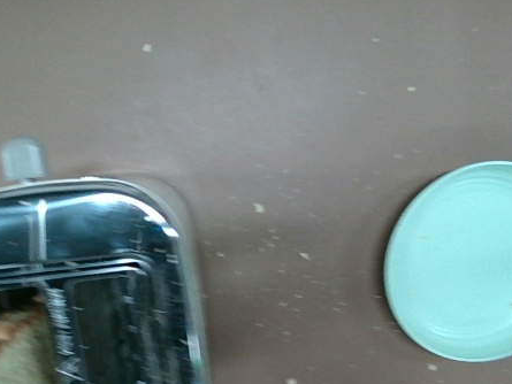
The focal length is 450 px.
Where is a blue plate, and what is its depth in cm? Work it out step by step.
Pixel: (483, 256)
Opposite edges: (483, 162), (483, 360)
Apparent span = 360 - 162 = 198 px
True span: about 19.8 cm
Distance = focal length * true span / apparent span = 450 * 19.8 / 198 = 45.0 cm
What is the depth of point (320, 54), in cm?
40.2
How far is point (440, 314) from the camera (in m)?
0.448
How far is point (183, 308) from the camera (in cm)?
25.5
